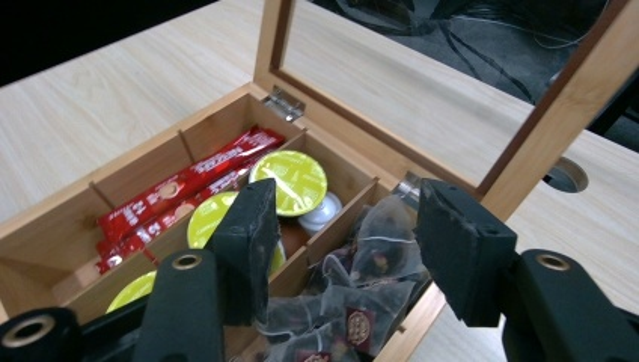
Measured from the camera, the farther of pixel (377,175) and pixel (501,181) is pixel (377,175).
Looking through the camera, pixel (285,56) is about 0.27 m away.
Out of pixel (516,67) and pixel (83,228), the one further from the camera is pixel (83,228).
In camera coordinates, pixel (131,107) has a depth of 0.38 m.
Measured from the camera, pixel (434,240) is 0.08 m away.
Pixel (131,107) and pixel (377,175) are 0.31 m apart.
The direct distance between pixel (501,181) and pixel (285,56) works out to 0.19 m.
